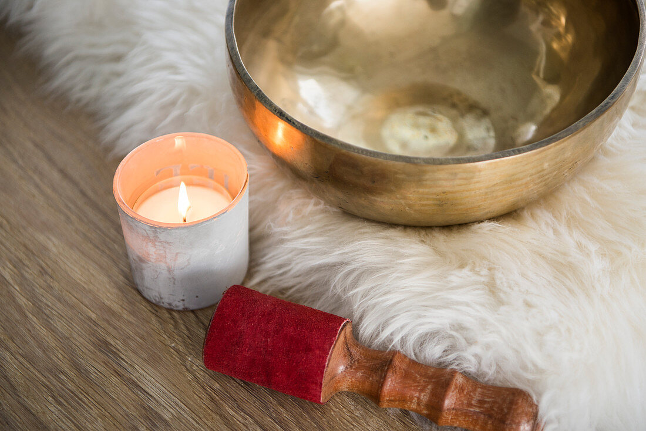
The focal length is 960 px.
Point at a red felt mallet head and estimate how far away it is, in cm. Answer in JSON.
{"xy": [271, 342], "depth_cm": 49.6}
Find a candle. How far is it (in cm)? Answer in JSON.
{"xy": [184, 218], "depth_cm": 54.7}
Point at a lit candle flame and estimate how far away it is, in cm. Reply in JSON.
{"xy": [183, 202], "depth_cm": 54.8}
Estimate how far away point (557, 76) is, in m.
0.644
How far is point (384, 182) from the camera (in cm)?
50.7
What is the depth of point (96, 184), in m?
0.617
